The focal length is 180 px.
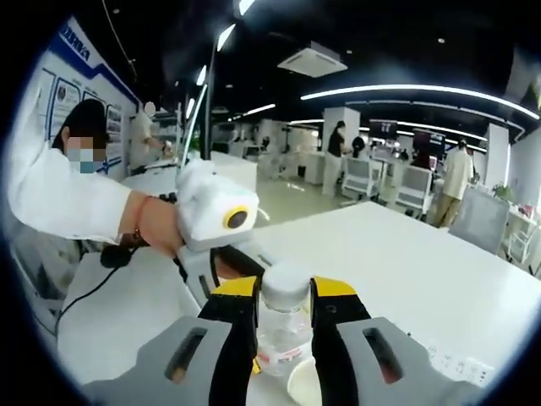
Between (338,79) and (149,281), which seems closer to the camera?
(149,281)

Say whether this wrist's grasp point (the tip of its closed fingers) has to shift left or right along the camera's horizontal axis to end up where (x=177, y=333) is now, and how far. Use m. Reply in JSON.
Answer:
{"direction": "left", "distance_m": 0.050}

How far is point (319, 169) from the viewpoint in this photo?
3.960m

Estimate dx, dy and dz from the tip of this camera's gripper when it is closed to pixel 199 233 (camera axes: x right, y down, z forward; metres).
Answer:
(-0.078, -0.025, 0.010)

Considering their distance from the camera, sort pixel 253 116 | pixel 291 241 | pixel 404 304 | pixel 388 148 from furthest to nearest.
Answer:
pixel 253 116
pixel 388 148
pixel 291 241
pixel 404 304

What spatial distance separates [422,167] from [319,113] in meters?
4.505

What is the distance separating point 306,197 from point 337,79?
9.401 ft

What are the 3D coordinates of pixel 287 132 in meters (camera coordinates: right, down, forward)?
(0.236, -1.963, 5.161)

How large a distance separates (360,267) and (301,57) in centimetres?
303.6

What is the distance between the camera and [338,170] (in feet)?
10.552

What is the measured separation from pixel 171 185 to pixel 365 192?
2.518 metres

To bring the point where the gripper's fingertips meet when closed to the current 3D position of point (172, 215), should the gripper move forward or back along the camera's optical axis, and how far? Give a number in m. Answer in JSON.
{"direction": "forward", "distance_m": 0.049}

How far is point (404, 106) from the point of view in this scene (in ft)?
12.749

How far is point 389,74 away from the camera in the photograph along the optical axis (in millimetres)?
2438

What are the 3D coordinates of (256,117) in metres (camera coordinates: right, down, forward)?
(-0.720, -2.467, 5.091)

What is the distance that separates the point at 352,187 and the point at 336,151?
963 millimetres

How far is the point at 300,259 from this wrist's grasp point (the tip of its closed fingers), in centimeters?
29.0

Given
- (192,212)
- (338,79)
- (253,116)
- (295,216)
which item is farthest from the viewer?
(253,116)

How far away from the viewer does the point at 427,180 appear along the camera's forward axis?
1.570 metres

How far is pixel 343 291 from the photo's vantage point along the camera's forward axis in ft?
0.286

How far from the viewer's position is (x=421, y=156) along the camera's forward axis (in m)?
1.656

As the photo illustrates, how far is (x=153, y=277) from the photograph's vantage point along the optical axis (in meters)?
0.278

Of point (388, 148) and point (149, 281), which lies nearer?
point (149, 281)

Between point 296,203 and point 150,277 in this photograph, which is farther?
point 296,203

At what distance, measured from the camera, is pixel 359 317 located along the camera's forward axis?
0.199ft

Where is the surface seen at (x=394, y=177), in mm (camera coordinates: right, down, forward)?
(3242, -573, 4321)

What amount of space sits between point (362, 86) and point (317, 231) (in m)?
4.344
